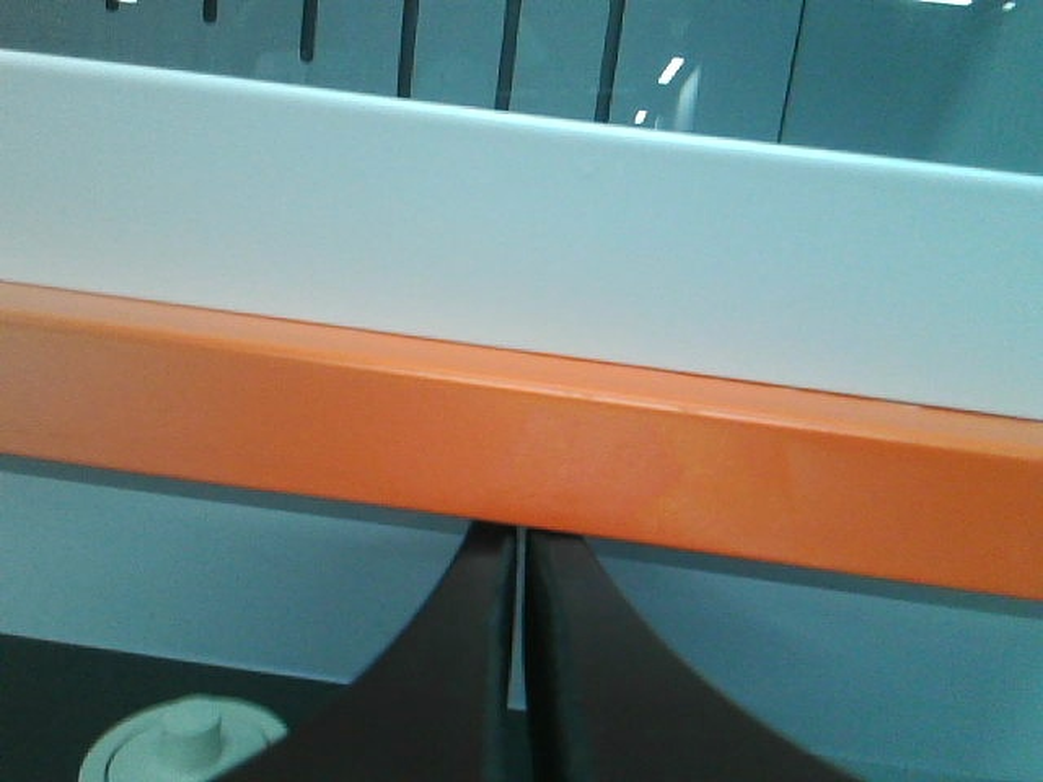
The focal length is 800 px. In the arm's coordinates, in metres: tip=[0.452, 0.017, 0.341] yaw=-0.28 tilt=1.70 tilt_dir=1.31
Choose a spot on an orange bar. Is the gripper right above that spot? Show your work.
Orange bar: at (812, 479)
Going straight down, the gripper lands at: (526, 567)
Offset right in the image ~ 0.038 m
Offset up in the image ~ -0.003 m
Image right, in the arm's axes = (cos(yaw), sin(yaw)) = (cos(-0.28), sin(-0.28)) = (0.961, -0.276)
Image up, in the arm's axes = (-sin(yaw), cos(yaw)) = (0.276, 0.961)
Move = offset right * image right + offset up * image up = 0.038 * (0.961, -0.276) + (-0.003) * (0.276, 0.961) = (0.036, -0.013) m
Goal = tip + move = (0.452, 0.017) + (0.036, -0.013) = (0.488, 0.004) m
Length of the move = sqrt(0.036**2 + (-0.013)**2) = 0.038 m
Lined up (within 0.02 m)? 0.038 >= 0.02, so no
